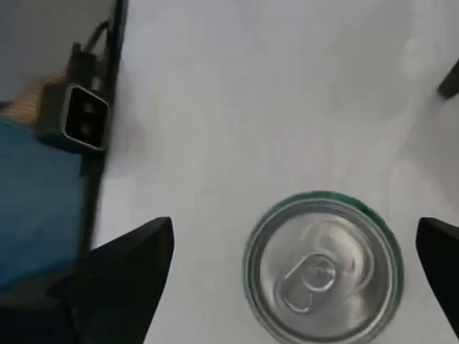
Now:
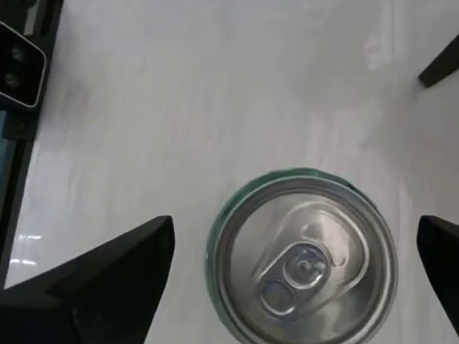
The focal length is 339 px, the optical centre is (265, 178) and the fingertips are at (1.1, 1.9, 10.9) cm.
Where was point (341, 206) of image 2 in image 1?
[350, 223]
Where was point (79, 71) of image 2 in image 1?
[137, 114]
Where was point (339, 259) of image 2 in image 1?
[348, 266]
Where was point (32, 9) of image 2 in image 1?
[98, 69]
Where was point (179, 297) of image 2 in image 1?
[223, 302]
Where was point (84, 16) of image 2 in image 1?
[137, 67]
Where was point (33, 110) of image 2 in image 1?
[101, 151]
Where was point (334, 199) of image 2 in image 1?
[344, 217]
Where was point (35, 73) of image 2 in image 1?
[102, 121]
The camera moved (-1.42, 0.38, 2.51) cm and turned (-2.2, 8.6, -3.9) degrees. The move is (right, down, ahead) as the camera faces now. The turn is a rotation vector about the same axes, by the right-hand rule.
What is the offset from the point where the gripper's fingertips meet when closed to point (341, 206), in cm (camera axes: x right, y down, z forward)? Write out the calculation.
In image 1: (350, 223)
Lens distortion: small
With the camera's turn undone = (350, 223) rotated by (2.2, -8.6, 3.9) degrees = (295, 213)
Disparity in x = 295 − 341 = -46 px
Pixels from centre = 295 − 265 = 30 px
Depth = (focal length × move right − pixels from centre × move ahead) ÷ disparity = (339 × (-1.42) − 30 × 2.51) ÷ (-46) = (-481.38 − 75.3) ÷ (-46) = -556.68 ÷ (-46) = 12.1 cm
Right of the camera = (x − centre x) × depth ÷ focal length = (341 − 265) × 12.1 ÷ 339 = 2.7 cm
Down from the camera = (y − centre y) × depth ÷ focal length = (206 − 178) × 12.1 ÷ 339 = 1.0 cm
From the fingertips = (right, down, depth) − fingertips = (2.7, 1.0, 12.1) − (1.1, 1.9, 10.9) = (1.6, -0.9, 1.2) cm
Would closing now pinch that exact spot? maybe
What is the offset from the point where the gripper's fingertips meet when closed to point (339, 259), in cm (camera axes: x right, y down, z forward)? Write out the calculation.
In image 1: (348, 266)
Lens distortion: small
With the camera's turn undone = (348, 266) rotated by (2.2, -8.6, 3.9) degrees = (290, 254)
Disparity in x = 290 − 339 = -49 px
Pixels from centre = 290 − 265 = 25 px
Depth = (focal length × move right − pixels from centre × move ahead) ÷ disparity = (339 × (-1.42) − 25 × 2.51) ÷ (-49) = (-481.38 − 62.75) ÷ (-49) = -544.13 ÷ (-49) = 11.1 cm
Right of the camera = (x − centre x) × depth ÷ focal length = (339 − 265) × 11.1 ÷ 339 = 2.4 cm
Down from the camera = (y − centre y) × depth ÷ focal length = (259 − 178) × 11.1 ÷ 339 = 2.7 cm
From the fingertips = (right, down, depth) − fingertips = (2.4, 2.7, 11.1) − (1.1, 1.9, 10.9) = (1.3, 0.8, 0.2) cm
Would closing now pinch that exact spot? yes
